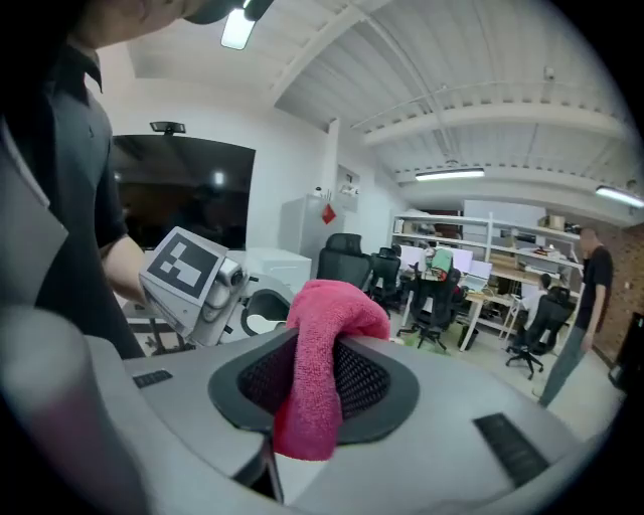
**Checking: how far is the surface at (392, 308) from my camera right now?**
In this image, the depth of the surface at (392, 308) is roughly 2.3 meters.

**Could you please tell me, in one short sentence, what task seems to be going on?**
A gripper seems to be handling a pink cloth over the back of a chair.

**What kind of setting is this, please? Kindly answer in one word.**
Office

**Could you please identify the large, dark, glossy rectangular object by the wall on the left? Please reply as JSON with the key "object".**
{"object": "screen"}

**How far does the camera sit from the surface at (189, 201)?**
The camera is separated from the surface at (189, 201) by 0.7 meters.

**The surface at (451, 179) is it farther from camera than the spot seen at (319, 351)?**
Yes

